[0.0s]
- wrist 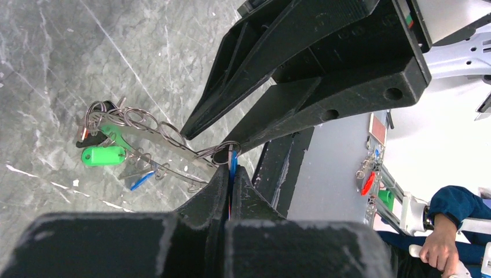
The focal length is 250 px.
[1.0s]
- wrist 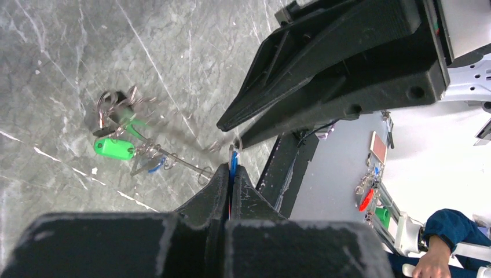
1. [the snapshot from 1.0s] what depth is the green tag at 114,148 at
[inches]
about 12.2 inches
